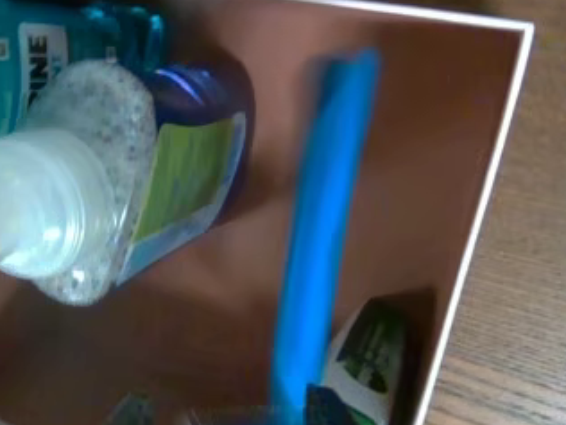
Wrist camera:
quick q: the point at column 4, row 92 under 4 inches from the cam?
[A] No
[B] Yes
[A] No

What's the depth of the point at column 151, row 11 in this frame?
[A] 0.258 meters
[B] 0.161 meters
[A] 0.258 meters

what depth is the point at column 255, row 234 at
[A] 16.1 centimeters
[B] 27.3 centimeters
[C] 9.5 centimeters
[B] 27.3 centimeters

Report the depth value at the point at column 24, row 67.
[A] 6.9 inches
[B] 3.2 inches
[A] 6.9 inches

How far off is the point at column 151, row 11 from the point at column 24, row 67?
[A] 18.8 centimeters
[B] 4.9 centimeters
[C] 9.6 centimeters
[C] 9.6 centimeters

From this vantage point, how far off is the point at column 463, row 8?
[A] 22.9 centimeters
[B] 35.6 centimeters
[A] 22.9 centimeters

